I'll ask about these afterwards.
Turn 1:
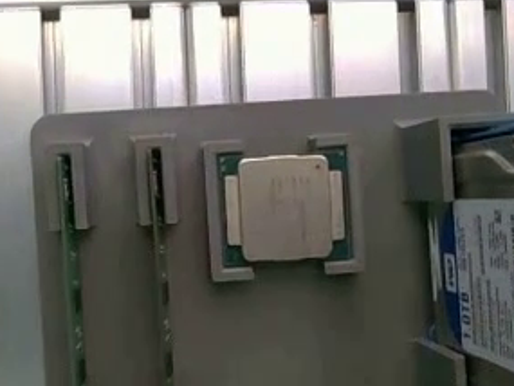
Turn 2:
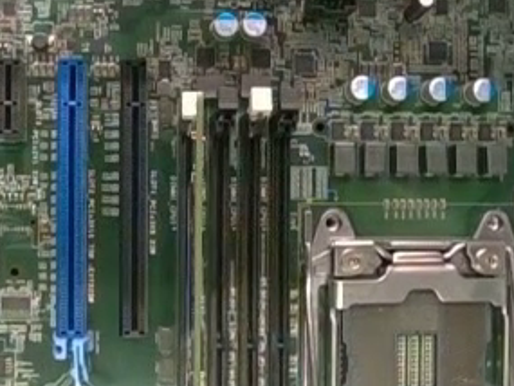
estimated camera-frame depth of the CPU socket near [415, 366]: 25.0 centimetres
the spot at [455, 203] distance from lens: 25.5 centimetres
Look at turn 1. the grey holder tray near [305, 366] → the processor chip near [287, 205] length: 7.2 centimetres
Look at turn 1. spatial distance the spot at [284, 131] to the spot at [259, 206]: 3.8 centimetres
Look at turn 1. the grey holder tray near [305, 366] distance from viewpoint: 31.2 centimetres
